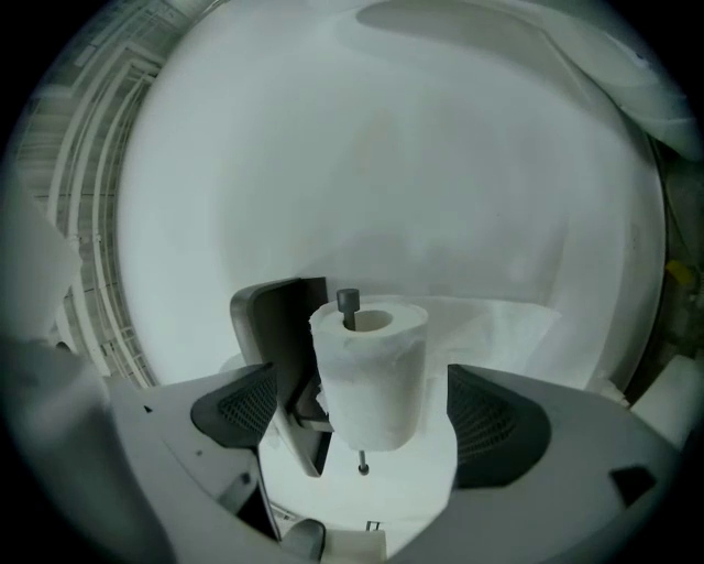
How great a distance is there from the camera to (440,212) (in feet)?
0.573

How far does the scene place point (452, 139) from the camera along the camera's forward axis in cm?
15.0

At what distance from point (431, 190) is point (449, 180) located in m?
0.026

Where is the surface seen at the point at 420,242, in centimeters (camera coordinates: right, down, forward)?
(7.5, -4.7, 18.3)

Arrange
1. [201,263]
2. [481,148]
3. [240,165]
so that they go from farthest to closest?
1. [201,263]
2. [240,165]
3. [481,148]

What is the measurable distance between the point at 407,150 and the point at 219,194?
0.309m

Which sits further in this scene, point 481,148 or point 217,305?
point 217,305

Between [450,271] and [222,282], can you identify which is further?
[222,282]

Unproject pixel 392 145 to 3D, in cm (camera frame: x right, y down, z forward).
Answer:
(4.5, -16.9, 16.8)

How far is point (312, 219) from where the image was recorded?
20.1 cm

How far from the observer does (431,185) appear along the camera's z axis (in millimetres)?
170

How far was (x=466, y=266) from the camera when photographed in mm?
178

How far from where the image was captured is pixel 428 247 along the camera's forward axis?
182mm

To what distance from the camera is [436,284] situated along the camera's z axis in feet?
0.605

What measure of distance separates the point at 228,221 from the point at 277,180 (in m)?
0.115

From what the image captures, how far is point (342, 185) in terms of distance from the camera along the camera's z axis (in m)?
0.187

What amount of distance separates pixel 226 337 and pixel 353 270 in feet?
0.940
